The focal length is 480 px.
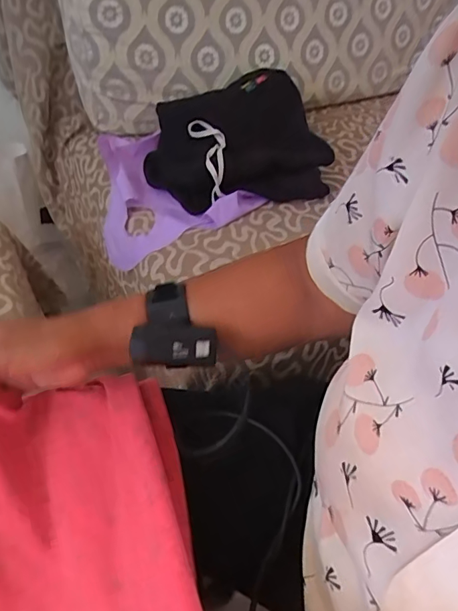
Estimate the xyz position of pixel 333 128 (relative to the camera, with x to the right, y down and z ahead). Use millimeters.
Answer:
(204, -345, 932)

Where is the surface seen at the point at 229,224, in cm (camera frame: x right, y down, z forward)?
(0.1, -12.2, 71.8)

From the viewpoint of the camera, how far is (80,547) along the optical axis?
356 millimetres

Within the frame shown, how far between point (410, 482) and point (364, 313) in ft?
0.36

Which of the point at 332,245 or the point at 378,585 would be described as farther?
the point at 332,245

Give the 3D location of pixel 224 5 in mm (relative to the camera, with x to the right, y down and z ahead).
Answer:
(-7, -507, 808)

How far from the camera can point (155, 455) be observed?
36.6 cm

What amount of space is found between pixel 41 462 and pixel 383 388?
298 millimetres

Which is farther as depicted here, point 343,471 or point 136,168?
point 136,168

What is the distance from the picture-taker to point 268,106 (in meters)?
0.77

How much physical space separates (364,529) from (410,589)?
38 millimetres

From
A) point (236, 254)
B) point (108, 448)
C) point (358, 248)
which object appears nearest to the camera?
point (358, 248)

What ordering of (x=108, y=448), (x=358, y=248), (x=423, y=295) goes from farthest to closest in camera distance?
1. (x=108, y=448)
2. (x=358, y=248)
3. (x=423, y=295)

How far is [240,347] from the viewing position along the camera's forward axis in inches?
16.80

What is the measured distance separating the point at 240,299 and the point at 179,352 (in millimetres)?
71

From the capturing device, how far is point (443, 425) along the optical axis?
24.8 cm

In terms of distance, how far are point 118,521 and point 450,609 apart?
8.99 inches

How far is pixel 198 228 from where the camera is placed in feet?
2.34

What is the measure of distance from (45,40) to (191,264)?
0.44 metres

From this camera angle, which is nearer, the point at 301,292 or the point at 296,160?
the point at 301,292

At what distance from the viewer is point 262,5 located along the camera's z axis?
2.757 ft

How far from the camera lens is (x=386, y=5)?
945mm

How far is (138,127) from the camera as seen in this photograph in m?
0.86
